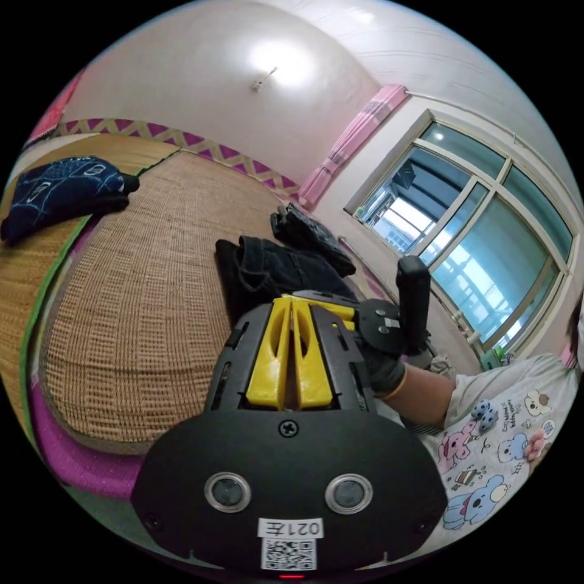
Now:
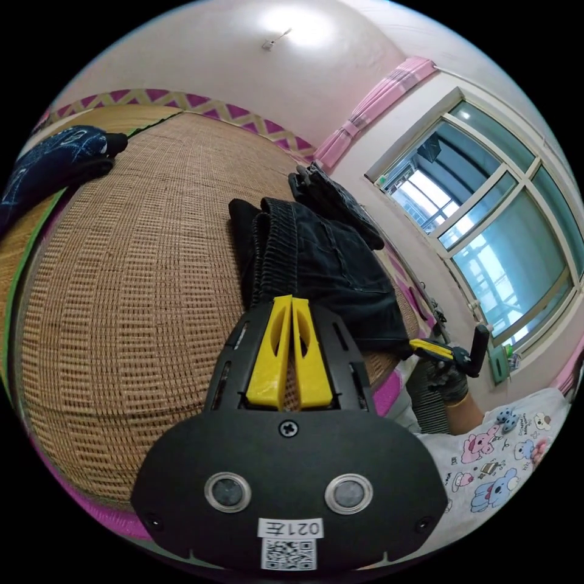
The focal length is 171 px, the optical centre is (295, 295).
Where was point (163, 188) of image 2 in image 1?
[169, 227]
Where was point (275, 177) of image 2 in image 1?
[259, 218]
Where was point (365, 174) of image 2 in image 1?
[344, 208]
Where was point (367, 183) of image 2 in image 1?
[346, 216]
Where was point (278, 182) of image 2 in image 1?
[261, 222]
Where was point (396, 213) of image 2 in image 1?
[373, 240]
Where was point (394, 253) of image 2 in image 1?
[374, 278]
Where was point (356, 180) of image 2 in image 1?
[335, 214]
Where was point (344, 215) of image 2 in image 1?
[315, 246]
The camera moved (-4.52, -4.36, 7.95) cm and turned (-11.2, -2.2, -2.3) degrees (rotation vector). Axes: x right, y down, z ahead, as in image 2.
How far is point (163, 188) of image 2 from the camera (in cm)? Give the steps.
In image 1: (169, 227)
Lens distortion: too large to triangulate
Depth ≈ 17.7 cm
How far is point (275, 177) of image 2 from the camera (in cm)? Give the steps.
In image 1: (259, 218)
Lens distortion: too large to triangulate
Depth ≈ 47.3 cm
